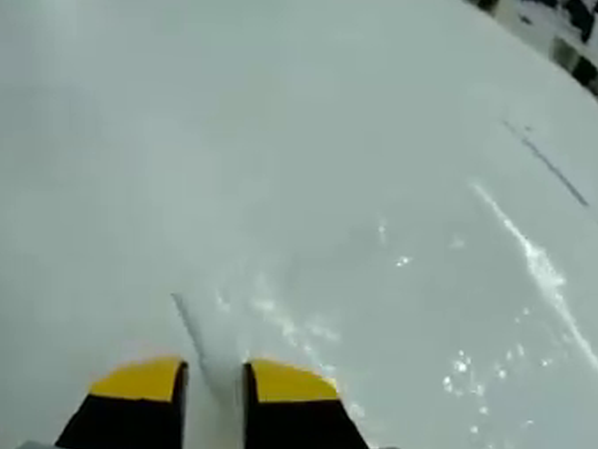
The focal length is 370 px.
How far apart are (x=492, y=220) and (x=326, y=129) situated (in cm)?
12.8

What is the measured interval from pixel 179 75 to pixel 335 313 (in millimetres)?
191

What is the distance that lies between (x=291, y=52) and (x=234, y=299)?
9.31 inches

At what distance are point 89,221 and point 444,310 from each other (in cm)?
17.2

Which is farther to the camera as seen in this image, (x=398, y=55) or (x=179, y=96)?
(x=398, y=55)

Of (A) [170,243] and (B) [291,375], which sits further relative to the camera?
(A) [170,243]

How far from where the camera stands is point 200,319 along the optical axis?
0.14m

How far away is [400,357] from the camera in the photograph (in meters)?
0.15

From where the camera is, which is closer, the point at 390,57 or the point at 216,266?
the point at 216,266

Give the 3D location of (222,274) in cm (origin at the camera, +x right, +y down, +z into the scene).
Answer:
(-3.1, 2.1, 15.3)

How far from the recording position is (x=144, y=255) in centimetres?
14.7

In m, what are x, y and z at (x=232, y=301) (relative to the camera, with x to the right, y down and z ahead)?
(-0.026, 0.031, 0.147)

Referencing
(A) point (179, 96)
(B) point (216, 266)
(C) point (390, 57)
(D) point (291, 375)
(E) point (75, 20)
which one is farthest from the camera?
(C) point (390, 57)

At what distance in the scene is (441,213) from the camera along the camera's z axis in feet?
0.71

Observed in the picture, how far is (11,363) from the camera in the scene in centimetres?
10.0

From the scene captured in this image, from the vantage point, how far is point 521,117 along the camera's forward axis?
36.6 cm

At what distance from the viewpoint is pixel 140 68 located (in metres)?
0.23

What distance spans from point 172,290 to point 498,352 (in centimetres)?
16.0

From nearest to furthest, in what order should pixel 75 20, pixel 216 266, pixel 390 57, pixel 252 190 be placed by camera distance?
pixel 216 266
pixel 252 190
pixel 75 20
pixel 390 57

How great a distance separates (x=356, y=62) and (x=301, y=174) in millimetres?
176

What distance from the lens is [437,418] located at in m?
0.14

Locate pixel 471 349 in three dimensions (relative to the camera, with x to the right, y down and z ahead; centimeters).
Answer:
(8.6, 6.1, 16.3)

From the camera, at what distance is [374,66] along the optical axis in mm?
328
